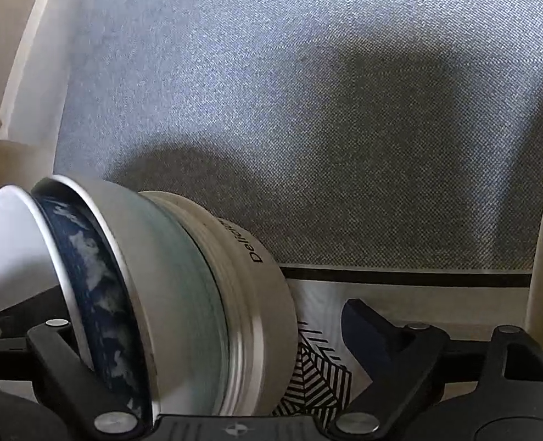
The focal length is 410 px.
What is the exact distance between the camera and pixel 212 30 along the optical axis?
22.2cm

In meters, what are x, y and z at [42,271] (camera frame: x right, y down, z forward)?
(-0.093, 0.022, 0.148)

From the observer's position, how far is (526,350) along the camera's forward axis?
0.077 m

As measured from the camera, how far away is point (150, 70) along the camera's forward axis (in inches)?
9.59

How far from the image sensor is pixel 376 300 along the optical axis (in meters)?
0.161

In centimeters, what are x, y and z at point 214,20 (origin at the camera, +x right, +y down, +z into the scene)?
(-3.2, -11.9, 22.2)

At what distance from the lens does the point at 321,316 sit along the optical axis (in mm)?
172

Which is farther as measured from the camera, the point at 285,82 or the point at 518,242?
the point at 285,82

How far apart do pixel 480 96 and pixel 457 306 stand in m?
0.084

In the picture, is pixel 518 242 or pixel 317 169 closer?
pixel 518 242

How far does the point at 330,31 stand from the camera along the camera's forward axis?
18.5cm

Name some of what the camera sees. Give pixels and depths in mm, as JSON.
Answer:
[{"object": "black-and-white patterned liner", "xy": [319, 379], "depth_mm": 167}]

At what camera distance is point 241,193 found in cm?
19.9

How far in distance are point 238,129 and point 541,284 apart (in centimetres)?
15.6

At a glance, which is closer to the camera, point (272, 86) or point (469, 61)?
point (469, 61)

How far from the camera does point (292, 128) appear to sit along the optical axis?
189 millimetres

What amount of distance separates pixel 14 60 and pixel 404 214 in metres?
0.294

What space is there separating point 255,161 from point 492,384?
0.503 feet
